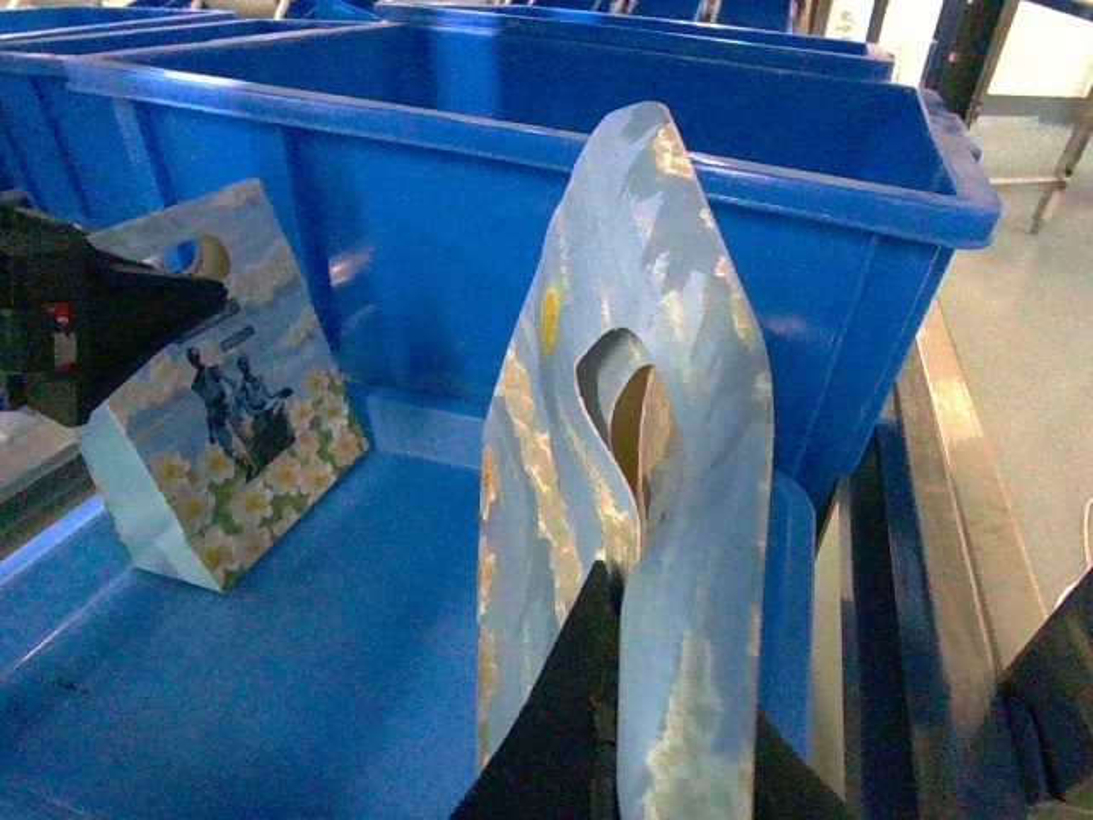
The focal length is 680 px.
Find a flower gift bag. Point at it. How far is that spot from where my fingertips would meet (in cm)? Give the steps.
Where the fingertips would meet: at (619, 577), depth ~ 10.1 cm
Flower gift bag: at (229, 434), depth ~ 30.5 cm
Forward = object depth - fingertip depth = 30.5 - 10.1 = 20.4 cm
Right of the fingertips ~ -15.7 cm
Down from the fingertips ~ -1.8 cm
Distance = sqrt(forward**2 + right**2 + down**2) = sqrt(20.4**2 + (-15.7)**2 + (-1.8)**2) = 25.8 cm
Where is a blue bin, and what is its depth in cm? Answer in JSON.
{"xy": [415, 175], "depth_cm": 33.3}
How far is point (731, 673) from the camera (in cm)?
6.2
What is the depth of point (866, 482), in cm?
38.0
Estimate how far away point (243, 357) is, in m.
0.310
